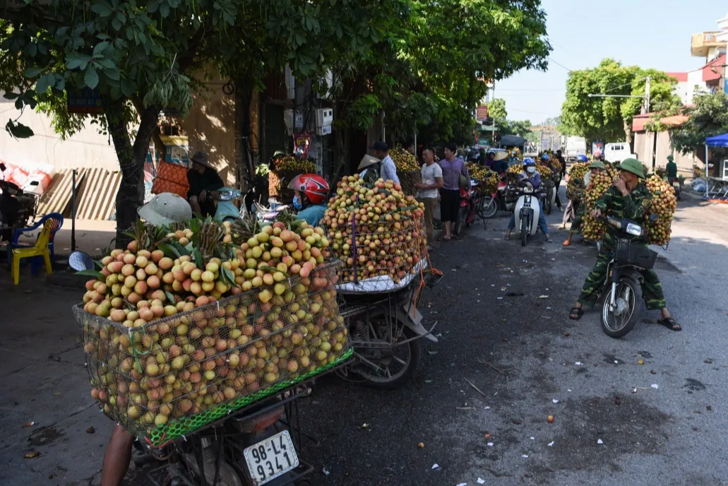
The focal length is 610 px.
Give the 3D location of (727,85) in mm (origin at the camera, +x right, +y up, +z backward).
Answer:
(20666, 8969, -34875)

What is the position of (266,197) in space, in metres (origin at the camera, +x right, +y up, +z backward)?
(-1.89, 0.89, -11.93)

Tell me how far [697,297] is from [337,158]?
10.1 metres

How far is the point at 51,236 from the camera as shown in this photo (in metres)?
9.11

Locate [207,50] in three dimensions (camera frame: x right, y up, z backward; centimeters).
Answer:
(-216, 265, -844)

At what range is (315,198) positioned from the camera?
17.6ft

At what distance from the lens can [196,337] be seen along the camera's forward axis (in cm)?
274

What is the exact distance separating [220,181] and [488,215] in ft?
28.5

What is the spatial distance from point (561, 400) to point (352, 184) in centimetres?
245

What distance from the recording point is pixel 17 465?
12.9 feet

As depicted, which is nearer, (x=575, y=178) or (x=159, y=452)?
(x=159, y=452)

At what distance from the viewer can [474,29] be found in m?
15.9

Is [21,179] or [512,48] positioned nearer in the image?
[21,179]

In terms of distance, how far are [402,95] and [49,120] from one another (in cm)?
869

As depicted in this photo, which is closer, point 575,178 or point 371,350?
point 371,350

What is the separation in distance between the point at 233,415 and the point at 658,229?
6.21 meters

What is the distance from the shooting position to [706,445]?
421 centimetres

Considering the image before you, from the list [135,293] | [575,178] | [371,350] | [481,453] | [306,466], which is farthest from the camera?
[575,178]

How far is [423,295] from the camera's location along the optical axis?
26.7ft

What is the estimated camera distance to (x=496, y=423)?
15.0 feet

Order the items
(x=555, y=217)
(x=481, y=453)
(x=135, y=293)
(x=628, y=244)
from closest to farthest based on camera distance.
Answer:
(x=135, y=293)
(x=481, y=453)
(x=628, y=244)
(x=555, y=217)

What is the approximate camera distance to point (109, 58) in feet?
15.3

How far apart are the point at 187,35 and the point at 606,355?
550 cm
